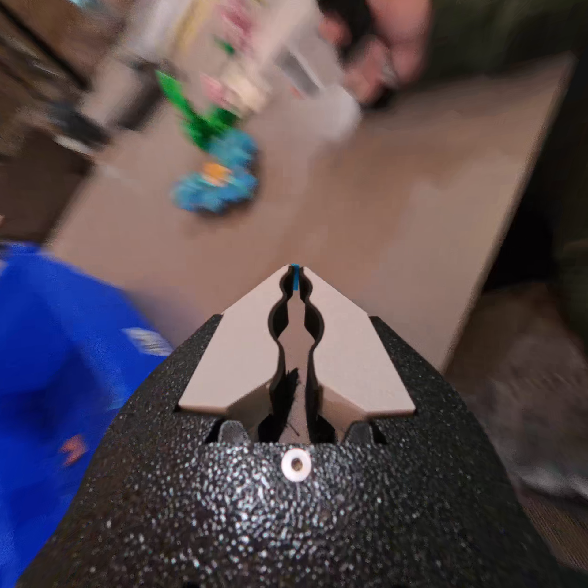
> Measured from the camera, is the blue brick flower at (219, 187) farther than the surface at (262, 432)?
Yep
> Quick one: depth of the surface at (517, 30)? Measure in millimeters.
193
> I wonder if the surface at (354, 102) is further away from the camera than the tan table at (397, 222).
Yep
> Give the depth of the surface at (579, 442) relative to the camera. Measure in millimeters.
205
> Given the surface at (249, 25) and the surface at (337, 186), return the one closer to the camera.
surface at (337, 186)
